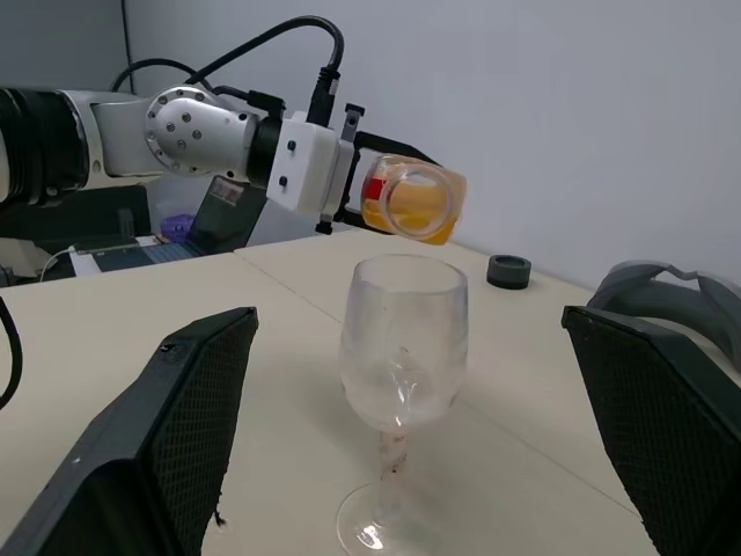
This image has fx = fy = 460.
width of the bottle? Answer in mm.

57 mm

